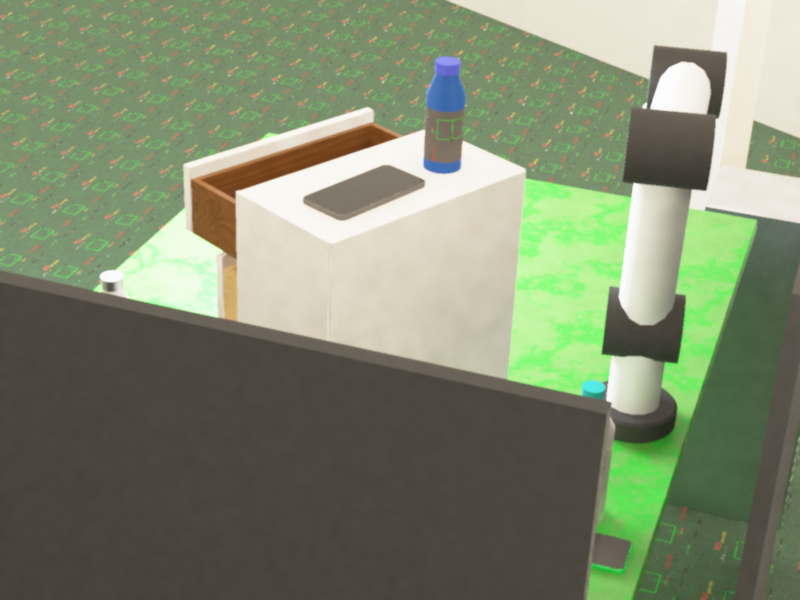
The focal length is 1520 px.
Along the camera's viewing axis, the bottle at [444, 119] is 6 feet out.
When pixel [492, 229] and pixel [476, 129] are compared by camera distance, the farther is pixel [476, 129].
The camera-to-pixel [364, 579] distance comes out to 5 feet.
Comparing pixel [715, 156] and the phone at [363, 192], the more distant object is pixel [715, 156].
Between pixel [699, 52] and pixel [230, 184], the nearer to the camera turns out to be pixel [230, 184].
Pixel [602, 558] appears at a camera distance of 7 feet.
